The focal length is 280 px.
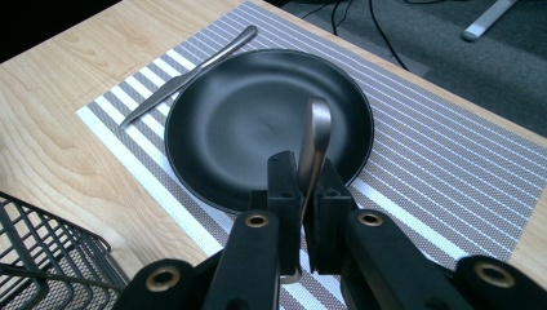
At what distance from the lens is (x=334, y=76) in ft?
1.036

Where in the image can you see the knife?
(190, 75)

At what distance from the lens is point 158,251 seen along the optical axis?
0.253 metres

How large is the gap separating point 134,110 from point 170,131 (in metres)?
0.081

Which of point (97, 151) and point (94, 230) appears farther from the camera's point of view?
point (97, 151)

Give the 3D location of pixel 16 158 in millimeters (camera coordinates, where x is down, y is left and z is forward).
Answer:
(4, 291, 316)

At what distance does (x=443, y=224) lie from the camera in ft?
0.822

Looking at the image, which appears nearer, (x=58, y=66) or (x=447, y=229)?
(x=447, y=229)

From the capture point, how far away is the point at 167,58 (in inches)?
15.23

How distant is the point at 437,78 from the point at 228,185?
1263 millimetres

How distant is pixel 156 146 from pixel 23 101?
0.682 ft

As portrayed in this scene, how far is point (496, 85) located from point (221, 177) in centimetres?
137.1

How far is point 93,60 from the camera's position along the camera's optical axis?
39.5cm

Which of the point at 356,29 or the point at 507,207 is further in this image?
the point at 356,29

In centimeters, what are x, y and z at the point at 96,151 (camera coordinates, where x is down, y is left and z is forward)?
(-0.3, 19.9, 31.3)

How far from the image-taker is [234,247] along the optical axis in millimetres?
61

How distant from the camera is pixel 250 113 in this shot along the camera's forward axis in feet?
1.040

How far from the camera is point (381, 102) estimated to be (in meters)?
0.326
